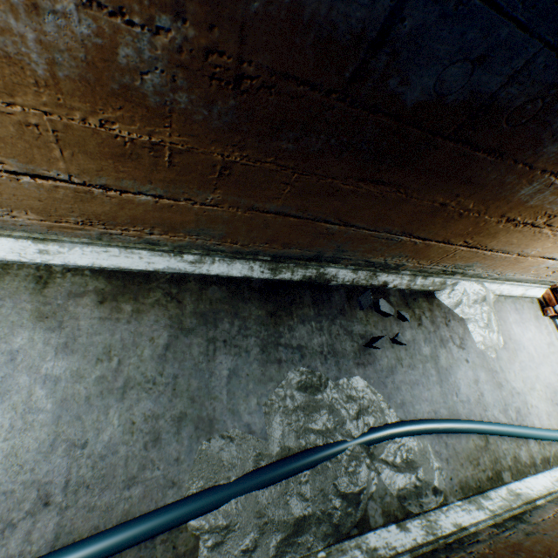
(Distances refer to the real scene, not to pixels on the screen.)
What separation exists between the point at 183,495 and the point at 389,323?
5.84 ft

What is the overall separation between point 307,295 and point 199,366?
905mm

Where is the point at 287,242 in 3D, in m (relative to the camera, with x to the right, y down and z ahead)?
(0.05, -0.22, 1.72)

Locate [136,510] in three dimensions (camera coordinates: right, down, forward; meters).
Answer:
(-0.64, 1.05, 1.26)

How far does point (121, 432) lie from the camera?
1353 millimetres

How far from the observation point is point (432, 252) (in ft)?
6.72

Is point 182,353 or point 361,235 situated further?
point 361,235

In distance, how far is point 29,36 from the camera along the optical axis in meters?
0.68

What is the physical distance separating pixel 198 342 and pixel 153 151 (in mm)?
1052

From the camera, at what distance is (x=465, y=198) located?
4.82ft

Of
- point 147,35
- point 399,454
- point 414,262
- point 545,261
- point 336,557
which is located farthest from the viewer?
point 545,261

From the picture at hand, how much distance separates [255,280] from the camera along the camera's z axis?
1.96 metres

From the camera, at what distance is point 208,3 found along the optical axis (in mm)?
659

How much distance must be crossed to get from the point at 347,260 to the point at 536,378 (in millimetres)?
2363

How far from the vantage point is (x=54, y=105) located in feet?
2.75

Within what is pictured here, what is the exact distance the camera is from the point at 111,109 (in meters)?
0.87

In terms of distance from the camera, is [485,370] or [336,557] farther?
[485,370]

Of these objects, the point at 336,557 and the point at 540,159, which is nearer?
the point at 540,159

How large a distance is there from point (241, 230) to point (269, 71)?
833 mm

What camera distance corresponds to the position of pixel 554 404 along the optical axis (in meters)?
2.64

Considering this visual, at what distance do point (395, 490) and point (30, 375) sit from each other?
212 cm

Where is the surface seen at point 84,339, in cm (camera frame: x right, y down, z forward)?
(-101, 31, 144)

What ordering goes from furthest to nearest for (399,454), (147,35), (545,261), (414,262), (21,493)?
(545,261) > (414,262) > (399,454) > (21,493) > (147,35)
